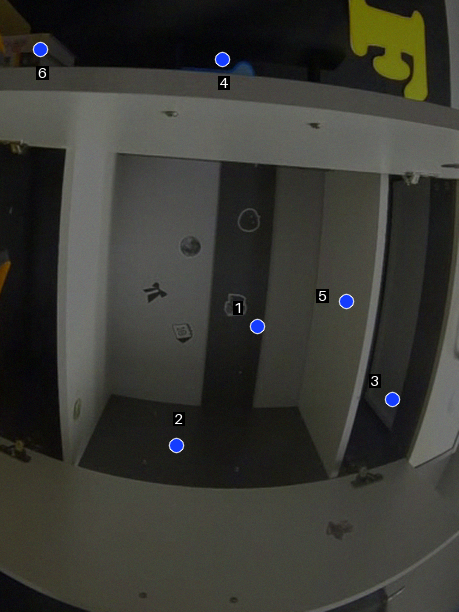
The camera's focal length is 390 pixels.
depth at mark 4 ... 748 millimetres
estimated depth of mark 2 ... 659 millimetres
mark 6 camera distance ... 411 millimetres
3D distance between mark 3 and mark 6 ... 945 millimetres
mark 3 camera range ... 692 millimetres
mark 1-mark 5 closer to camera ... mark 5
